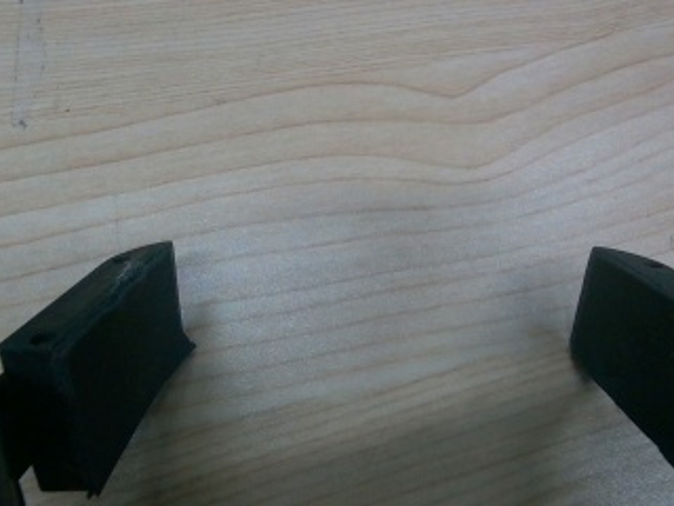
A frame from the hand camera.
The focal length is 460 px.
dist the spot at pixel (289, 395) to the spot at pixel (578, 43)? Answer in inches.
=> approximately 5 inches
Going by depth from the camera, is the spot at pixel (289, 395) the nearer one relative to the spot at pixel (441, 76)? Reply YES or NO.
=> YES
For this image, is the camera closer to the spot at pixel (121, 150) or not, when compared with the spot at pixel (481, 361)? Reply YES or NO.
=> NO
